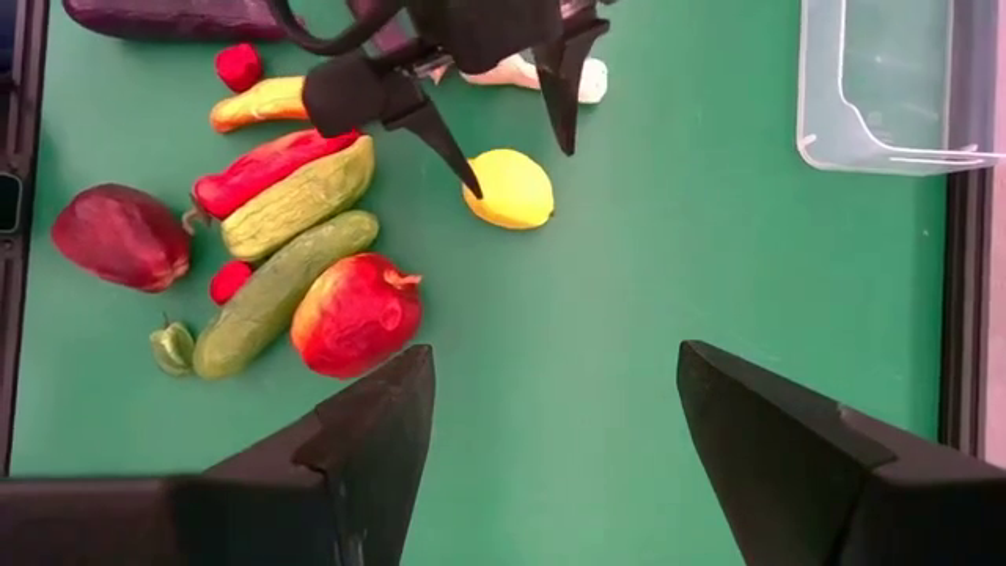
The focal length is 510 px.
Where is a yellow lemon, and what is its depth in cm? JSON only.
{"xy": [514, 206], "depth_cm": 36.7}
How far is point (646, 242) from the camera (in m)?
0.406
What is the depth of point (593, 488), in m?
0.398
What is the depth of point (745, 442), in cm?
8.1
